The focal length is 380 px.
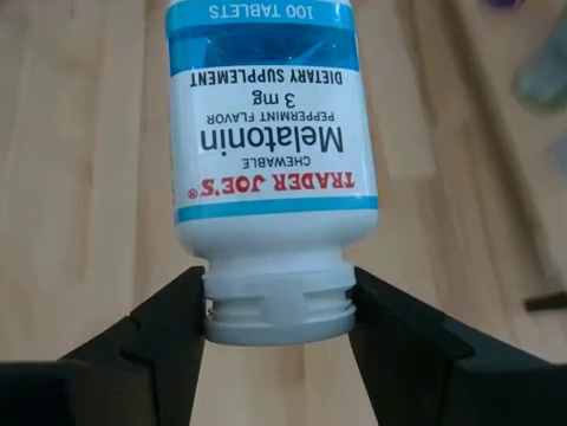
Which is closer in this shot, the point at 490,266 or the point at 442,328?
the point at 442,328

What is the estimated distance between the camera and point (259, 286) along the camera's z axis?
0.084 meters

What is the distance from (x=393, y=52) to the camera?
39.9 cm

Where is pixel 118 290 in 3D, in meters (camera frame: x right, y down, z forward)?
(-0.144, 0.068, 0.320)

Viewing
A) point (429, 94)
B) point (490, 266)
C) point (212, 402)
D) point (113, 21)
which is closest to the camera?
point (212, 402)

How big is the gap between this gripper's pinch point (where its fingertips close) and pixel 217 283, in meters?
0.028

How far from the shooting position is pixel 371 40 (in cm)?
40.4

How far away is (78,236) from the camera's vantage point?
335 millimetres

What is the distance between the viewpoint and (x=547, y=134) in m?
0.317

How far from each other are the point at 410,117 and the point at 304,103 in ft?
1.043

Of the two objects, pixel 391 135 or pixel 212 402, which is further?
pixel 391 135

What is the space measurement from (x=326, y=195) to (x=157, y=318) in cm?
4.3

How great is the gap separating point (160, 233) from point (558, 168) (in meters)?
0.319

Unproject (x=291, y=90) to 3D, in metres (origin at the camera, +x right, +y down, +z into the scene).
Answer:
(0.001, -0.027, 0.084)

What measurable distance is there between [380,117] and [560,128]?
0.136 m

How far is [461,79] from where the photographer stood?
1.271ft

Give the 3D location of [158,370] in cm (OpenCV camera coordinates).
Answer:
(-2.1, 2.6, 6.1)

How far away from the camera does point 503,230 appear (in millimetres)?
339

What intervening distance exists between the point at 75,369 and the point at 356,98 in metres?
0.078

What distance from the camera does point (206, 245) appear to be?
0.083m

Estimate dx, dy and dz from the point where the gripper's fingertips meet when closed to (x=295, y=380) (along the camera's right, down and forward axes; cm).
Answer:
(1.0, 11.1, 18.9)

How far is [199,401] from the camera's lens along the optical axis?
0.292m

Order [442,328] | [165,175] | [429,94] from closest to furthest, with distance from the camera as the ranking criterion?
1. [442,328]
2. [165,175]
3. [429,94]

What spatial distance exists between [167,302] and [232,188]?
28 mm

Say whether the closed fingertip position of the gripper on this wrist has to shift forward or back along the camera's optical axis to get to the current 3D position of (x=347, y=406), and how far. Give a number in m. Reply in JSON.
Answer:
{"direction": "forward", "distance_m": 0.184}

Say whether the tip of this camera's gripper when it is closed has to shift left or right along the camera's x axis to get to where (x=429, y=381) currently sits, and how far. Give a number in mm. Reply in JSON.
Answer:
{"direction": "right", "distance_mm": 26}

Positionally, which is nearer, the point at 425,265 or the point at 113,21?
the point at 425,265
